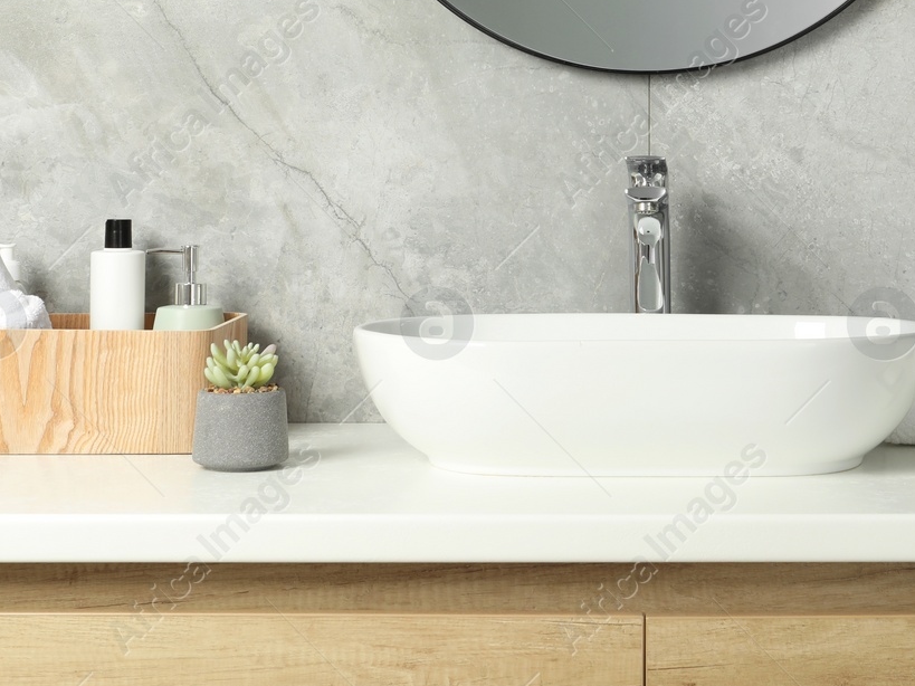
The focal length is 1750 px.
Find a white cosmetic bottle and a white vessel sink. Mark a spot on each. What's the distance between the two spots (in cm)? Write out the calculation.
White cosmetic bottle: pixel (118, 279), depth ≈ 177.4 cm
White vessel sink: pixel (646, 389), depth ≈ 146.7 cm
Gap across the image ≈ 54.0 cm
Depth gap = 177.4 - 146.7 = 30.7 cm
Distance = sqrt(gap across the image^2 + depth gap^2) = sqrt(54.0^2 + 30.7^2) = 62.1 cm
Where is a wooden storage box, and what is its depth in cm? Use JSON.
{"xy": [53, 389], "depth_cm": 166.1}
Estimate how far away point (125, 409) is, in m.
1.66
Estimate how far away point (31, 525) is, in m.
1.38
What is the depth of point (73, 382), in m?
1.66
